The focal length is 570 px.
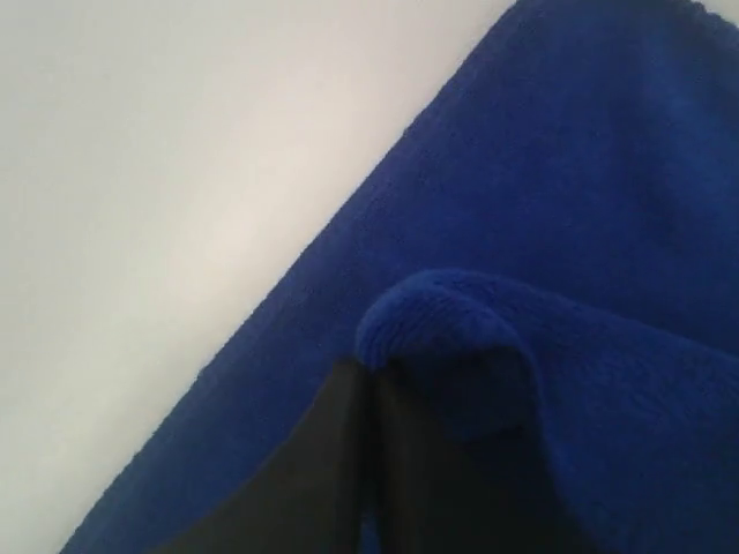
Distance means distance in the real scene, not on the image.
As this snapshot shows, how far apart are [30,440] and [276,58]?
0.485 ft

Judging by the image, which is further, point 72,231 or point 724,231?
point 72,231

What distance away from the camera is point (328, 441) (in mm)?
84

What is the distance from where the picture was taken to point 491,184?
0.158 metres

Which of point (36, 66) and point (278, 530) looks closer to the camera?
point (278, 530)

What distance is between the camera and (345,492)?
0.234ft

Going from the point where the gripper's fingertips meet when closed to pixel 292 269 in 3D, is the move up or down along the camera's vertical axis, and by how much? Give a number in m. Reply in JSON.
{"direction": "up", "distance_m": 0.027}

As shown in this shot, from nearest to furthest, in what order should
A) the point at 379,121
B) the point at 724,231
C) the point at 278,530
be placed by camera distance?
the point at 278,530 < the point at 724,231 < the point at 379,121

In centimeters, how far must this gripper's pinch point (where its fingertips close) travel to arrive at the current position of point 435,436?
3.6

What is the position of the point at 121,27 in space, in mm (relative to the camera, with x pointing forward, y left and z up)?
(194, 83, 76)

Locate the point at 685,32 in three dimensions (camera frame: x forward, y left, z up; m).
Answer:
(0.155, -0.086, 0.059)

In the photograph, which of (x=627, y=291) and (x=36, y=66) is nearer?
(x=627, y=291)

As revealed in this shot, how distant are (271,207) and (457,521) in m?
0.127

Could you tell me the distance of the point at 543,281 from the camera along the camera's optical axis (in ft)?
0.500

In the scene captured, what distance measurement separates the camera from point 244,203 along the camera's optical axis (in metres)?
0.180

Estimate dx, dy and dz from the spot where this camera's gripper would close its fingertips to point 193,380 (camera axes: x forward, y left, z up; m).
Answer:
(0.057, 0.053, -0.008)

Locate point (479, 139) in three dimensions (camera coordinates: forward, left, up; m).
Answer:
(0.161, -0.031, 0.032)

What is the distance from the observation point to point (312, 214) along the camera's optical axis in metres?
0.175

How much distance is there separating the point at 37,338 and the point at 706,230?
0.668 feet

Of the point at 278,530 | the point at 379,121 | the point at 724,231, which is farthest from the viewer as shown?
the point at 379,121

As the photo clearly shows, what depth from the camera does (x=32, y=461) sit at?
187 mm

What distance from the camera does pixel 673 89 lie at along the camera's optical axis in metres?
0.153

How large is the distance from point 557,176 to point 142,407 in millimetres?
143

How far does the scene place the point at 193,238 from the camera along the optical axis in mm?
182

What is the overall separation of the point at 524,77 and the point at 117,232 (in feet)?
0.446

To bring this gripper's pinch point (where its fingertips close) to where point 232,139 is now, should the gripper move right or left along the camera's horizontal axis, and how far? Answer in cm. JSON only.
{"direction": "left", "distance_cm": 4.3}

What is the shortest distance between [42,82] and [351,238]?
12.5 cm
